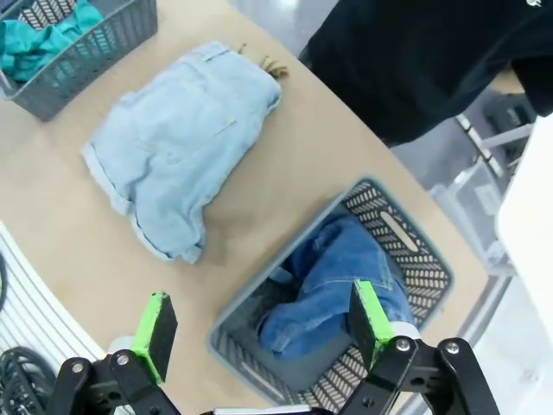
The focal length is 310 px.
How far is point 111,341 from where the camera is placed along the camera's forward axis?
42.5cm

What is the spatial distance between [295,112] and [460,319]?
52.6 cm

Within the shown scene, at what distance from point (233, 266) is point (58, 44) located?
477mm

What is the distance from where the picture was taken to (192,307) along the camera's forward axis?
0.457 metres

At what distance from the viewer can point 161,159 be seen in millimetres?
398

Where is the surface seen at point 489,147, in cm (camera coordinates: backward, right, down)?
(-163.2, 134.7, -43.5)

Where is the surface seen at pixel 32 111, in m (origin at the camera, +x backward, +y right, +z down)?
(-0.381, -0.400, -0.171)

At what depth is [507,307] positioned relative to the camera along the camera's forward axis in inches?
59.03

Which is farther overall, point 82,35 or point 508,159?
point 508,159

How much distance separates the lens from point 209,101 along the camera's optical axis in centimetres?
42.0

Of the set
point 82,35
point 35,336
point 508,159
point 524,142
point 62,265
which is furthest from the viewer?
point 508,159

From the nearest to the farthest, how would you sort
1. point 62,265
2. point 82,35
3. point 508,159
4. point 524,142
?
point 82,35
point 62,265
point 524,142
point 508,159

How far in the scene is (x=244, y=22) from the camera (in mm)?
525

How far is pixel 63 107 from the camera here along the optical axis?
443 mm

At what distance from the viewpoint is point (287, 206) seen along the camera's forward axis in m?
0.502

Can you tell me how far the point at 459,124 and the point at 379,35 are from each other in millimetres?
1602

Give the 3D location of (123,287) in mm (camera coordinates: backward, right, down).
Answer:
(-439, -238, 110)

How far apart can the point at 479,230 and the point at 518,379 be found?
3.011 feet

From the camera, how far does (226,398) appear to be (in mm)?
450

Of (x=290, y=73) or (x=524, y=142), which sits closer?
(x=290, y=73)

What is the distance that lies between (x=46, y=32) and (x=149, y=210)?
38.6cm

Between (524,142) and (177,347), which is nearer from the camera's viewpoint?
(177,347)

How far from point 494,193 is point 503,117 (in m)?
0.662
